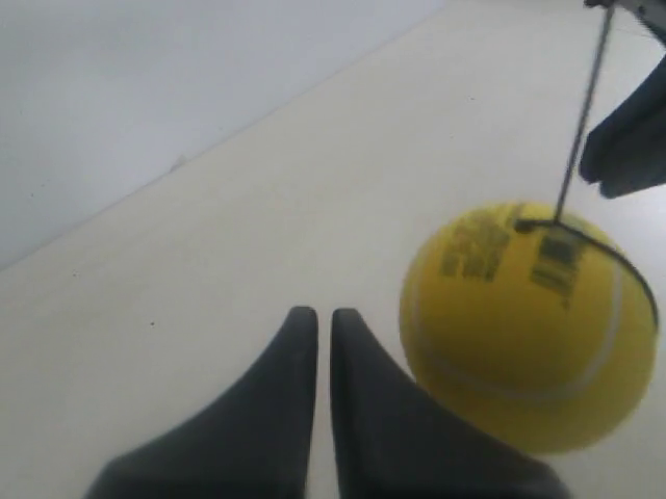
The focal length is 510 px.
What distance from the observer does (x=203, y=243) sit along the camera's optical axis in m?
0.421

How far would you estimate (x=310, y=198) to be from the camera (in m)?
0.460

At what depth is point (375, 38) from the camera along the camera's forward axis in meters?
0.677

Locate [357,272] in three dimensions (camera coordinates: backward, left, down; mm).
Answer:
(-389, -20, 35)

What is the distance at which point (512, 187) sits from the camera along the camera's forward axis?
458mm

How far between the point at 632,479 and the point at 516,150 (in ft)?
1.022

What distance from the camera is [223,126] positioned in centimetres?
52.5

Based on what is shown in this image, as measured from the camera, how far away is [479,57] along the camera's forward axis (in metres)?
0.660

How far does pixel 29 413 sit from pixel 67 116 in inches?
8.19

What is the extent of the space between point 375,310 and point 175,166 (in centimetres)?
25.7

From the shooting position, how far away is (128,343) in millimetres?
350

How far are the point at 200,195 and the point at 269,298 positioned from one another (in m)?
0.145

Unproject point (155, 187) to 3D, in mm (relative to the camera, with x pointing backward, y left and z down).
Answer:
(-480, 164, -36)

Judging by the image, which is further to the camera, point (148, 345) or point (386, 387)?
point (148, 345)

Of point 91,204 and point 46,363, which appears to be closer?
point 46,363

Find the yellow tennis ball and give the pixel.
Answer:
(531, 333)

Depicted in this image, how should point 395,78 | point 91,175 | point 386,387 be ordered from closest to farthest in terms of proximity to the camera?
point 386,387 → point 91,175 → point 395,78

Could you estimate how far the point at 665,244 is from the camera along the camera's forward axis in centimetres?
39.7
